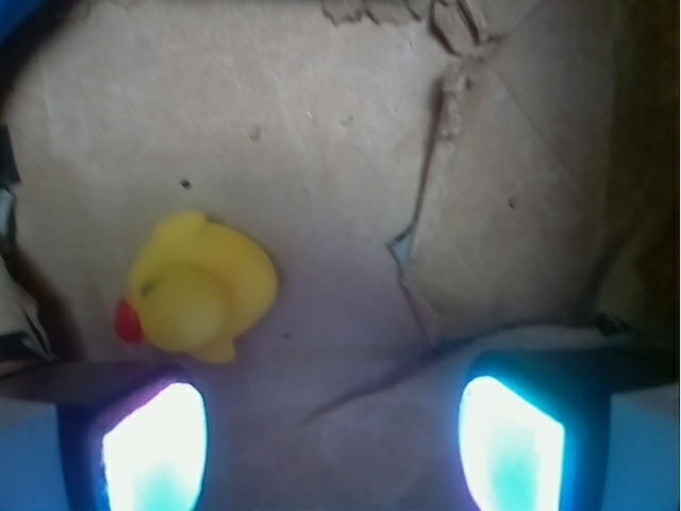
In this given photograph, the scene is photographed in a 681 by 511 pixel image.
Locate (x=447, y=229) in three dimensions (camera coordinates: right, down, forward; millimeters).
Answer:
(33, -8, 94)

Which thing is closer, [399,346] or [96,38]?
[96,38]

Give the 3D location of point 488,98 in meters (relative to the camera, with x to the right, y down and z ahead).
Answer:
(0.042, -0.041, 0.086)

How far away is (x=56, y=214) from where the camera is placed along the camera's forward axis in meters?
0.08

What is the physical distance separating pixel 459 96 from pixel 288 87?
0.138 ft

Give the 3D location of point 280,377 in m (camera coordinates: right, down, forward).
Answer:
(-0.012, 0.033, 0.100)

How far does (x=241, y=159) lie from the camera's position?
84 millimetres

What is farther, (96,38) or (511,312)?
(511,312)

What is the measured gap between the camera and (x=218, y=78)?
3.12 inches

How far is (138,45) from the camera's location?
7.5 cm

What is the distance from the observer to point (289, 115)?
0.273 ft

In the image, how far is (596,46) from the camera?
0.09m

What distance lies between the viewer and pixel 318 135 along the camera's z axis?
0.09 m

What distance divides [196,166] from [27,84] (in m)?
0.04

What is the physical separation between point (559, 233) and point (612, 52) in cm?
5.2

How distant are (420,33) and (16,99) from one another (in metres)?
0.10

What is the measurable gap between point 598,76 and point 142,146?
4.72 inches

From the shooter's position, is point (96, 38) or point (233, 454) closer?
point (96, 38)

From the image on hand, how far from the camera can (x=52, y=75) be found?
74mm

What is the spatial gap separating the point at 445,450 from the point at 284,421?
49mm

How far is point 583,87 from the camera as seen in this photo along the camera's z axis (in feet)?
0.29
